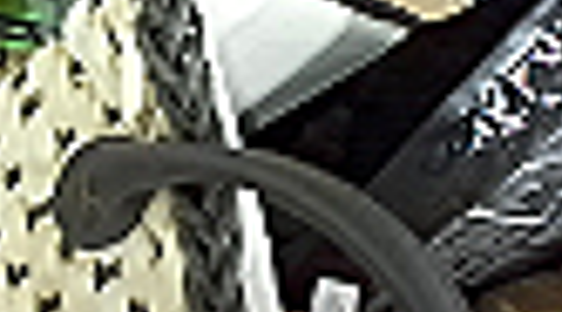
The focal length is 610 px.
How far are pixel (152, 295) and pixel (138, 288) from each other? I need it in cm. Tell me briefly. In the real scene, pixel (152, 295) and pixel (138, 288) are separated by 0.5 cm, point to point.
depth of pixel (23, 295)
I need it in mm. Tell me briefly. In camera coordinates, pixel (23, 295) has a depth of 171 mm.
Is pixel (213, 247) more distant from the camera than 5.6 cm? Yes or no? Yes
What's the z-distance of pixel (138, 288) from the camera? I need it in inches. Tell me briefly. Along the camera's viewing axis, pixel (138, 288) is 5.7 in out.
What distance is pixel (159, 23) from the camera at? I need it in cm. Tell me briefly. The z-distance from the camera to pixel (159, 23) is 16.4 cm.
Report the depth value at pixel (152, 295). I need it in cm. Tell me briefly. The camera sees pixel (152, 295) at a depth of 14.2 cm.
